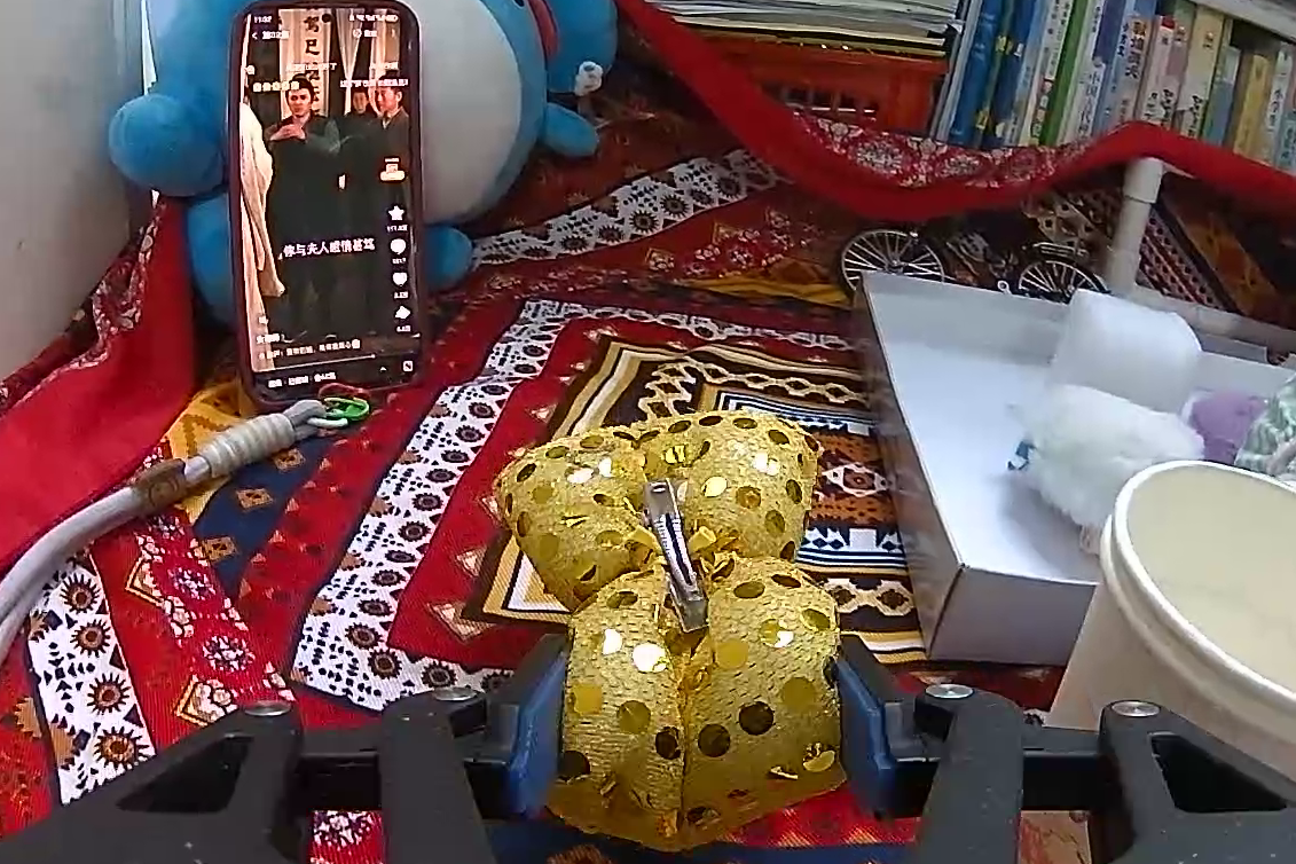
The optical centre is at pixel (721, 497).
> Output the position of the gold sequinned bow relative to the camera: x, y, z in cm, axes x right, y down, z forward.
-0.3, 4.6, 13.4
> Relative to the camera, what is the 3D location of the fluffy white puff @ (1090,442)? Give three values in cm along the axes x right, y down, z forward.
13.2, -0.2, 27.3
